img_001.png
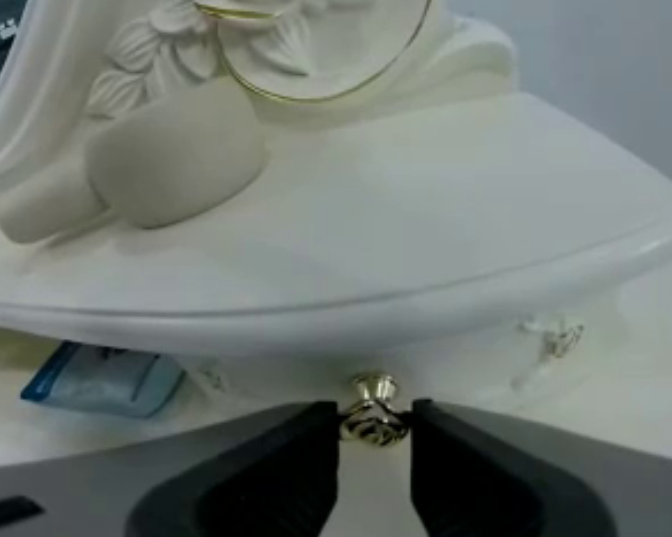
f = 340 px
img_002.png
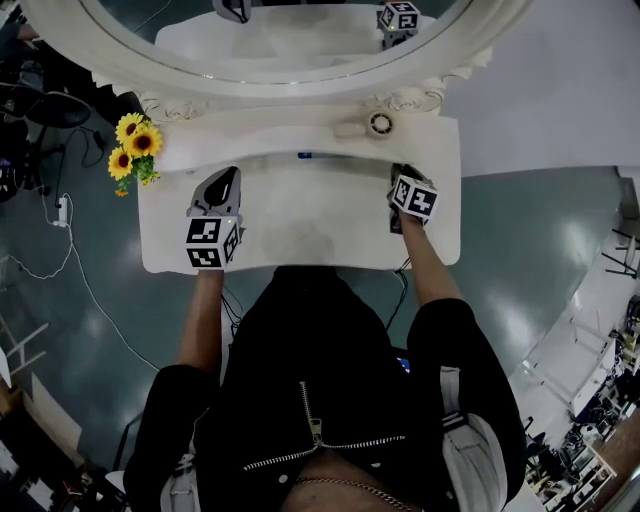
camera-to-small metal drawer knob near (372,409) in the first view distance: 10.6 cm.
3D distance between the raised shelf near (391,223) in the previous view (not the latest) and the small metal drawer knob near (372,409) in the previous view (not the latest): 5.9 cm.
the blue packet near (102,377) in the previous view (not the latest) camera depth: 20.2 cm.
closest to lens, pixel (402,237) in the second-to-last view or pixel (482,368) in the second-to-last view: Pixel (402,237) in the second-to-last view.
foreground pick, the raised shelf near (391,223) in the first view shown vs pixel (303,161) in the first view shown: The raised shelf near (391,223) in the first view shown.
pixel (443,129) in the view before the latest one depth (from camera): 13.4 cm.
